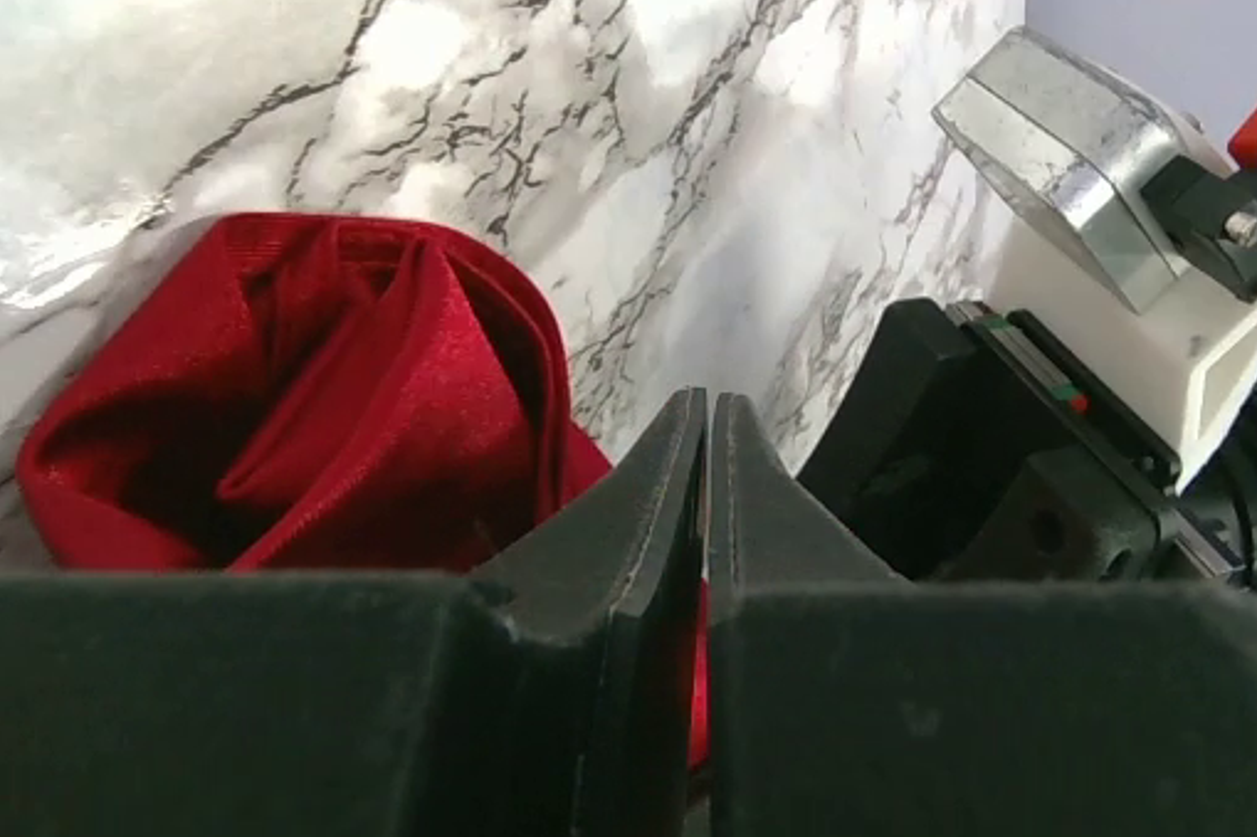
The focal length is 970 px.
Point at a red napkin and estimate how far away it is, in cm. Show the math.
Location: (337, 391)
Opposite edges: (65, 391), (569, 395)
Size in the image = sqrt((569 - 65)**2 + (395 - 391)**2) = 504 px
Real size ~ 6.2 cm
Depth = focal length * real size / size in the image = 970 * 6.2 / 504 = 11.9 cm
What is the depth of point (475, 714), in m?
0.04
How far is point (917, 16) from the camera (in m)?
0.38
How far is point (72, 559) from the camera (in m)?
0.10
